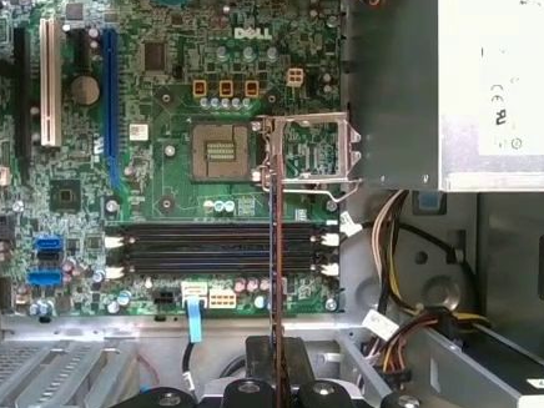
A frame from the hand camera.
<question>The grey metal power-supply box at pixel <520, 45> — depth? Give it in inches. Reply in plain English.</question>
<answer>The grey metal power-supply box at pixel <520, 45> sits 8.7 in from the camera.</answer>
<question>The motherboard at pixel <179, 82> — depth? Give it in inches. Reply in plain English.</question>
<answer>The motherboard at pixel <179, 82> sits 13.6 in from the camera.</answer>
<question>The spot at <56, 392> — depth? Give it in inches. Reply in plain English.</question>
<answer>The spot at <56, 392> sits 10.3 in from the camera.</answer>
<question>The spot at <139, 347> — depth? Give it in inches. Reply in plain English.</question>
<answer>The spot at <139, 347> sits 14.3 in from the camera.</answer>
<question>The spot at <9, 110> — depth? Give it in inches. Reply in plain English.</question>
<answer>The spot at <9, 110> sits 13.1 in from the camera.</answer>
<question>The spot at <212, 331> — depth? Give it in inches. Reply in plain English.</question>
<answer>The spot at <212, 331> sits 14.5 in from the camera.</answer>
